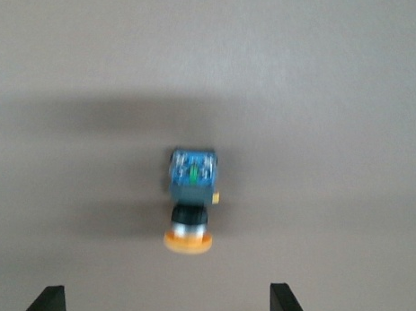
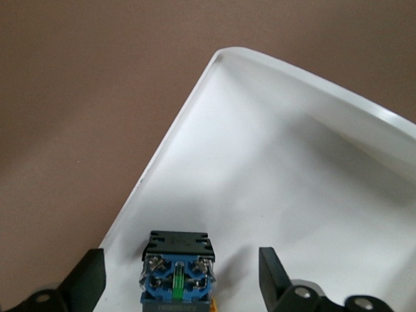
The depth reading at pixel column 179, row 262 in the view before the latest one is 300 mm.
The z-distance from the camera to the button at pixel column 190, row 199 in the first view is 268 mm.
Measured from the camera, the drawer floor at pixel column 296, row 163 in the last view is 179 mm away.
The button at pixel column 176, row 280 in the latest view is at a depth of 144 mm.
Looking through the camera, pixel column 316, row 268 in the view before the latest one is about 308 mm away.
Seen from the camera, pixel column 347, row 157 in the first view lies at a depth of 291 mm.
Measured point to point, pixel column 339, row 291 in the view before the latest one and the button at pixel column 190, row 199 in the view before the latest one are 164 mm apart.
